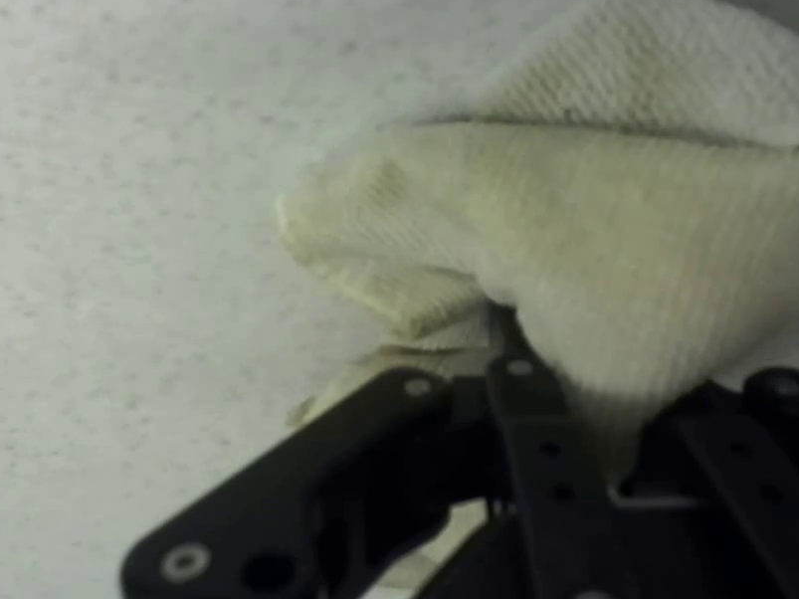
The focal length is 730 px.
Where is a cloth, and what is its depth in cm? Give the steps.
Position in the image: (633, 197)
Endpoints: (477, 90), (676, 396)
Span in pixels = √((676 − 477)² + (396 − 90)²) = 365 px
True span ≈ 6.8 cm
Depth = focal length × true span ÷ span in pixels = 730 × 6.8 ÷ 365 = 13.6 cm
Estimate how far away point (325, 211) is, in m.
0.156
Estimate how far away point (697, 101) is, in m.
0.136
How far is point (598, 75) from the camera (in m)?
0.139
